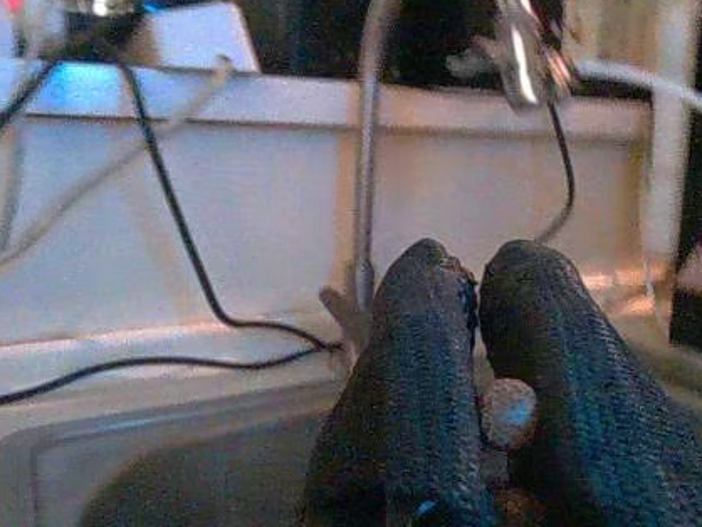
### Which one is farther, camera-wise: the surface at 183,453 or the surface at 544,274?
(a) the surface at 183,453 (b) the surface at 544,274
(a) the surface at 183,453

### Determine whether the surface at 402,435 is positioned at a distance of less than 0.02 meters from the camera.
(a) No (b) Yes
(a) No

### Relative to the surface at 264,492, how far back does the surface at 518,225 sit?
(a) 0.189 meters (b) 0.052 meters (c) 0.123 meters (d) 0.080 meters
(a) 0.189 meters

### Could you estimate how far the surface at 691,339 is from the camera?
(a) 0.612 meters (b) 0.176 meters (c) 0.404 meters (d) 0.266 meters
(a) 0.612 meters

